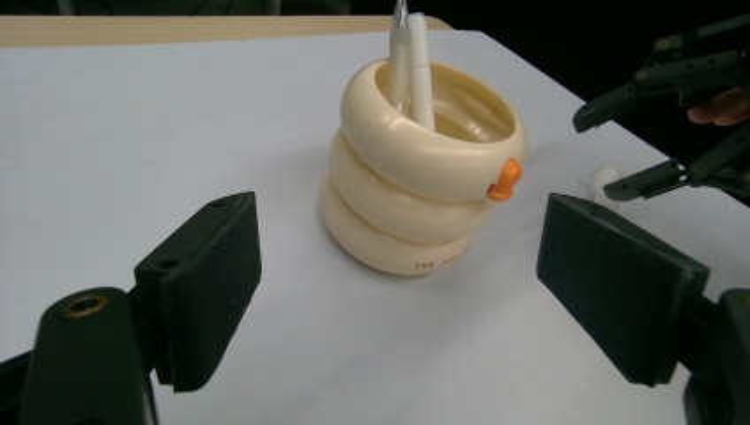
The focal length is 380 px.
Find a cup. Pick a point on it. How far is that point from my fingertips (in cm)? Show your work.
Where the fingertips would meet: pixel (409, 234), depth ≈ 11.2 cm
Cup: pixel (418, 181), depth ≈ 17.8 cm
Forward = object depth - fingertip depth = 17.8 - 11.2 = 6.6 cm
Right of the fingertips ≈ 1.0 cm
Down from the fingertips ≈ -2.1 cm
Total distance = √(forward² + right² + down²) = √(6.6² + 1.0² + (-2.1)²) = 7.0 cm
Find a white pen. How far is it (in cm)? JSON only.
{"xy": [420, 82], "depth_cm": 21.3}
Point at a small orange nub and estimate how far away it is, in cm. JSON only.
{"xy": [501, 190], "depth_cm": 18.4}
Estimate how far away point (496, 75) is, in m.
0.50
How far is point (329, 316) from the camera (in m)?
0.21
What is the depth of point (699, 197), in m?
0.41
